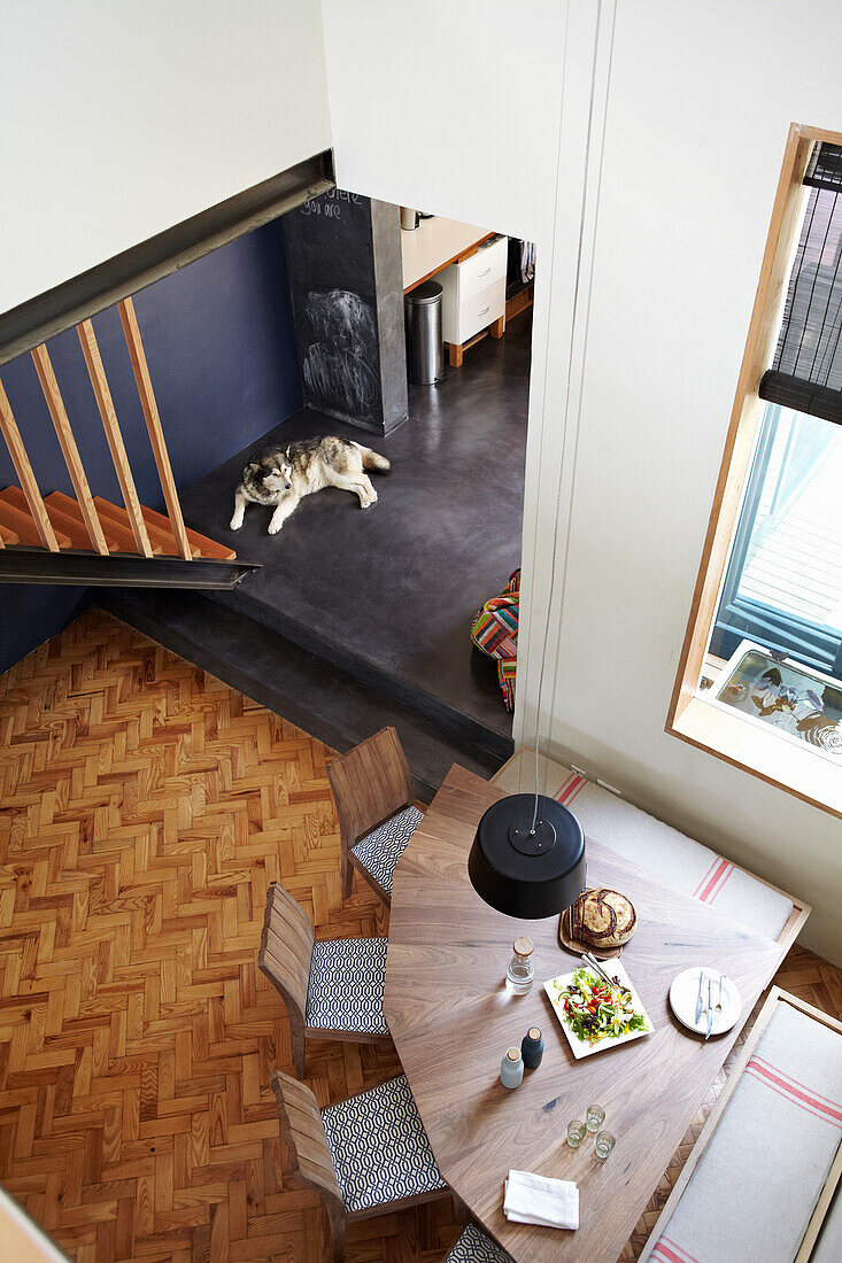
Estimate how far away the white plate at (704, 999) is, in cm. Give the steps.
Opposite edges: (669, 1003), (741, 1003)
Real size ≈ 25.2 cm
Size in pixels = 741 - 669 = 72 px
Focal length ≈ 1020 px
Distance = focal length · real size / size in pixels = 1020 · 25.2 / 72 = 357.0 cm
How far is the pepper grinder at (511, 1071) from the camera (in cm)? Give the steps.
Opposite edges: (514, 1047), (510, 1089)
Real size ≈ 13.8 cm
Size in pixels = √((514 - 510)² + (1089 - 1047)²) = 42 px
Distance = focal length · real size / size in pixels = 1020 · 13.8 / 42 = 335.1 cm
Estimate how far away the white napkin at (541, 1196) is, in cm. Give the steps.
Opposite edges: (503, 1195), (579, 1205)
Real size ≈ 23.1 cm
Size in pixels = √((579 - 503)² + (1205 - 1195)²) = 77 px
Distance = focal length · real size / size in pixels = 1020 · 23.1 / 77 = 306.0 cm
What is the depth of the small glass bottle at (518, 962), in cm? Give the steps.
Opposite edges: (526, 937), (516, 994)
Real size ≈ 20.3 cm
Size in pixels = √((526 - 516)² + (994 - 937)²) = 58 px
Distance = focal length · real size / size in pixels = 1020 · 20.3 / 58 = 357.0 cm
